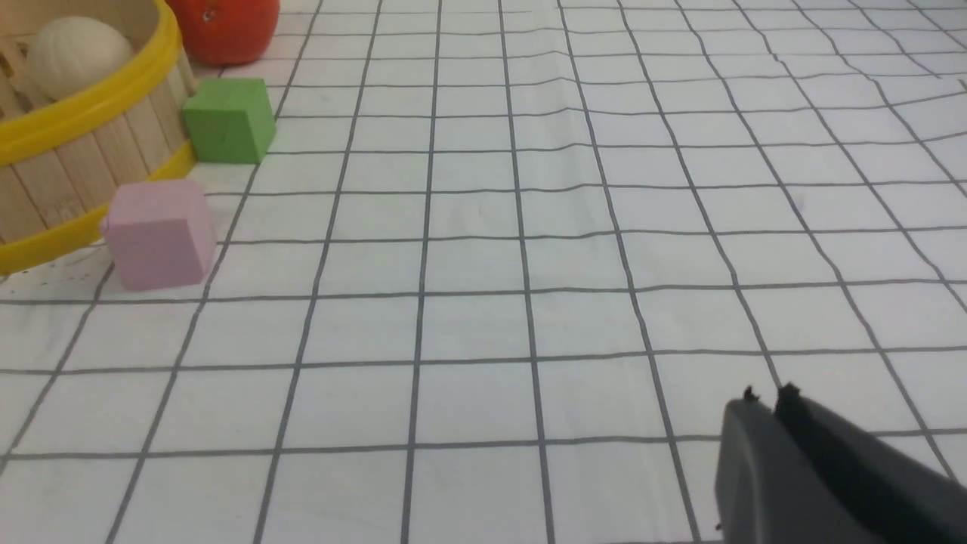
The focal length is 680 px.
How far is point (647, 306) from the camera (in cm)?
30.0
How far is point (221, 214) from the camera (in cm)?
35.3
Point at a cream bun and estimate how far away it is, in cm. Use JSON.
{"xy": [75, 54], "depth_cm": 36.7}
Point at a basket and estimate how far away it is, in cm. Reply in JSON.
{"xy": [75, 151], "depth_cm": 31.2}
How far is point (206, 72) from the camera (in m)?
0.465
